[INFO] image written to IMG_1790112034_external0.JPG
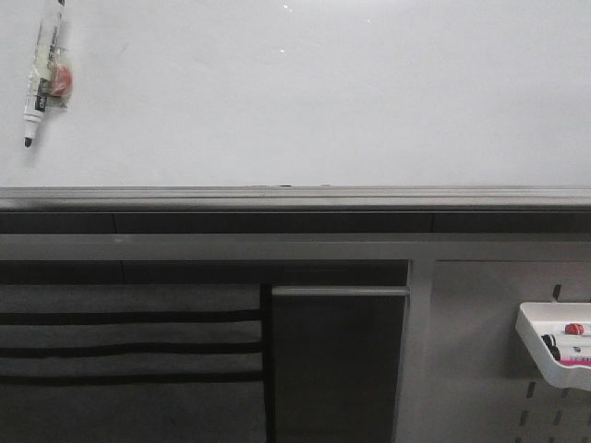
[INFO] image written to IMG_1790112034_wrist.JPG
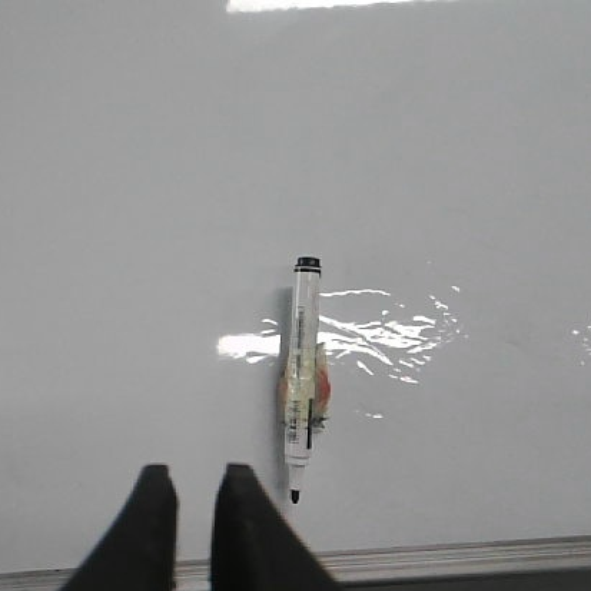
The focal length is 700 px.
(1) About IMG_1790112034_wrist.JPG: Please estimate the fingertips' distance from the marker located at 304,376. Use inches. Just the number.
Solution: 11.0
